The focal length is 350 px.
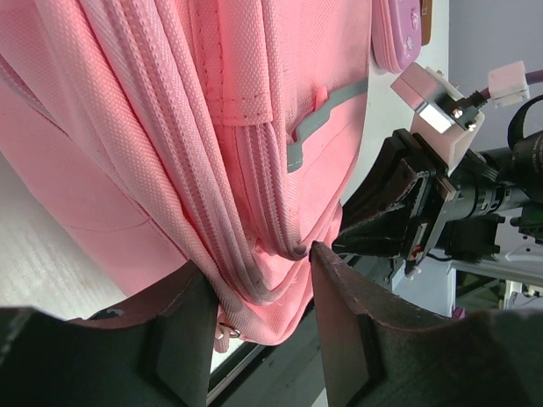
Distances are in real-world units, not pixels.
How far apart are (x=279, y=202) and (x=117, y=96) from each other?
0.06 m

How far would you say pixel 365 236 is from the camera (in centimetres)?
30.6

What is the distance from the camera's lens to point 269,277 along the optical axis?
0.14 meters

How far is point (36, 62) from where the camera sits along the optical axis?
90mm

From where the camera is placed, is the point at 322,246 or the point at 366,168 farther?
the point at 366,168

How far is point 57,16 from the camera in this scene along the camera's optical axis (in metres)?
0.07

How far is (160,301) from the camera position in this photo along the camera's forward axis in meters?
0.08

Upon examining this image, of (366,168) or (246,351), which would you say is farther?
(366,168)

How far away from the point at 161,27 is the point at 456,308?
1.09 m

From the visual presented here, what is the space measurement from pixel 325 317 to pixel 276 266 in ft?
0.12

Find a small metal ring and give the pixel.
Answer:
(225, 330)

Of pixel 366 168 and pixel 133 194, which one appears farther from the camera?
pixel 366 168

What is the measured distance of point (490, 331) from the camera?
33mm

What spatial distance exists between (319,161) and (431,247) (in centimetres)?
16.0

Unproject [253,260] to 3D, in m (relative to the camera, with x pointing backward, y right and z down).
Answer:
(-0.124, -0.006, 0.020)

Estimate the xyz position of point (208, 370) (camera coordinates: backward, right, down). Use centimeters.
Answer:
(-11.2, -2.1, 5.5)

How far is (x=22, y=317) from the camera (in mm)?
35

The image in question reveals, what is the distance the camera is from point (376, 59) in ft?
1.51
